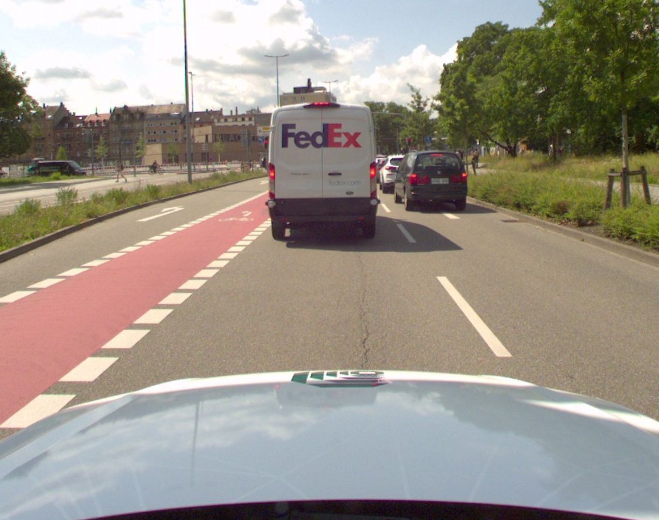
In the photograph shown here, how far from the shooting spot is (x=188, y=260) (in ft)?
29.0

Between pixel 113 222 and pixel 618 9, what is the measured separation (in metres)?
12.2

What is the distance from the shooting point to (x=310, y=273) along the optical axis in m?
7.71

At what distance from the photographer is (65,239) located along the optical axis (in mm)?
11195

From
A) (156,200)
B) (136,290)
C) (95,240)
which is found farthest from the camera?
(156,200)

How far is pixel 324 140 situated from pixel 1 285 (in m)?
5.31

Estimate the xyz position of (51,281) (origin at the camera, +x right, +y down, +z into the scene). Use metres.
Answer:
(-3.58, 0.23, 7.45)

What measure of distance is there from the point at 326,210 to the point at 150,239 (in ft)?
12.1

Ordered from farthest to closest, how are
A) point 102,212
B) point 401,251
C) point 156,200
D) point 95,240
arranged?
point 156,200, point 102,212, point 95,240, point 401,251

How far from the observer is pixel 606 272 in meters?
7.38

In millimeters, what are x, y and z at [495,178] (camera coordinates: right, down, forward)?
(5158, -2533, 17452)

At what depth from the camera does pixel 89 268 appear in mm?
8127

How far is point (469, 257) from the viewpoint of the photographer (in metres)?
8.71

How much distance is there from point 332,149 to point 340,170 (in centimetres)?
40

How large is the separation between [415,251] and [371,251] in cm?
70

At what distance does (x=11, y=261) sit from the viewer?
893cm

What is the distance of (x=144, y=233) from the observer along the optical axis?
39.0 feet

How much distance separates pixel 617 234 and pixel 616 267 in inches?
83.4

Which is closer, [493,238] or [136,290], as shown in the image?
[136,290]

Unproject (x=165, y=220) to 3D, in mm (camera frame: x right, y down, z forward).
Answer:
(-4251, -1055, 14682)

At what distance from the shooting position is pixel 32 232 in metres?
11.0

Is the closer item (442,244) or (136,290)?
(136,290)
